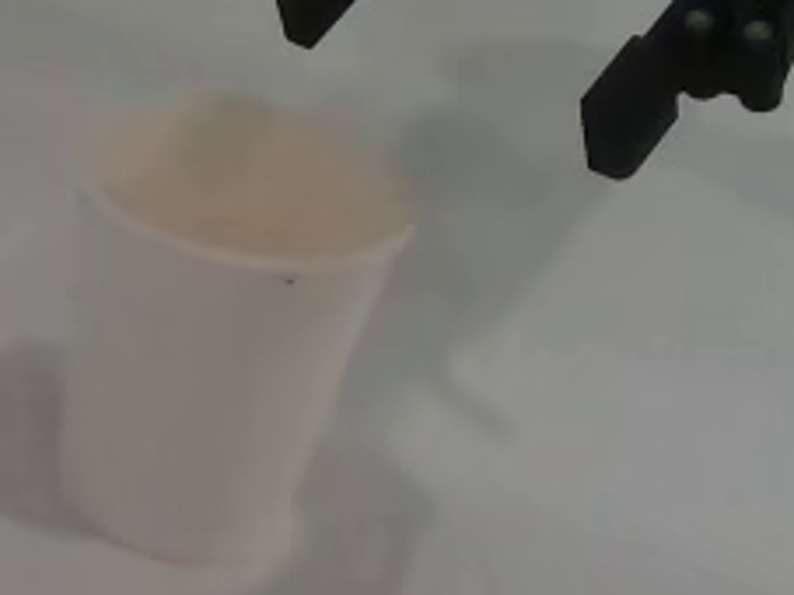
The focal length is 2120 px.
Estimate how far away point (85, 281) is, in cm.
44.0
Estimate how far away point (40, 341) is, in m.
0.524
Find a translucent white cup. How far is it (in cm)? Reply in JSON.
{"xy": [267, 264], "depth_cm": 41.4}
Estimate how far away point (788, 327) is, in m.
0.607
